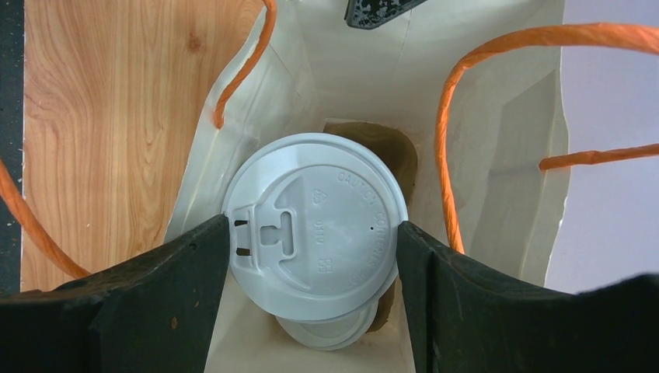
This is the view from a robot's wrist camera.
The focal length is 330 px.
What's the white lid at (x=314, y=209)'s width? (Unit: millimeters) A rough figure will do. Don't use digits.
Answer: Seventy-six millimetres
how far away is the white lid at (x=314, y=209) from the camera in this shot
(Unit: millimeters) A rough figure will do. Don't use digits.
Answer: One hundred forty-five millimetres
